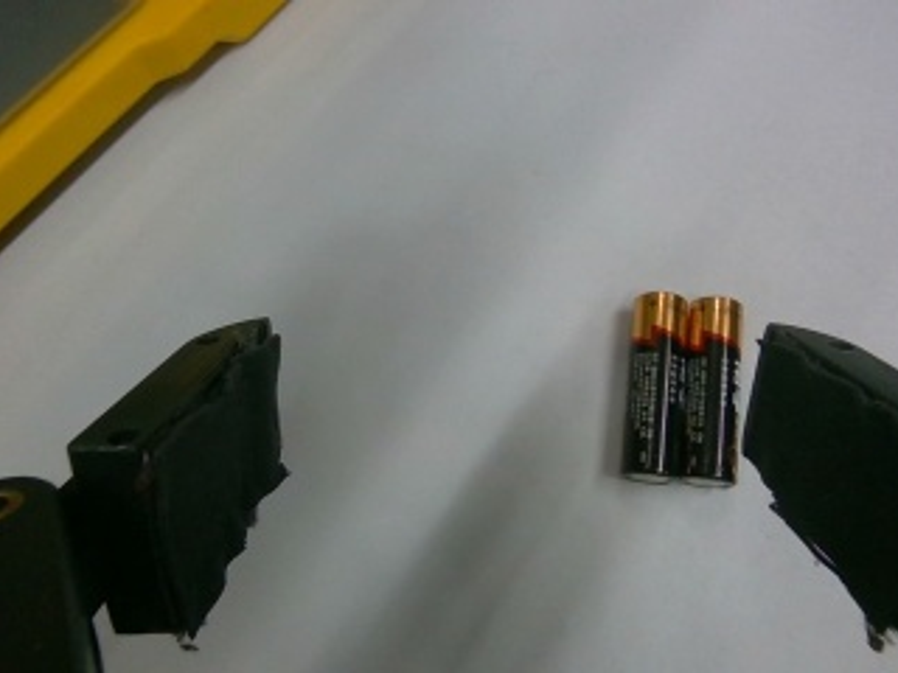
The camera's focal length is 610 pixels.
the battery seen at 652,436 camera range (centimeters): 15.3
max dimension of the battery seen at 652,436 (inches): 1.9
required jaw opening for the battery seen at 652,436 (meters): 0.013
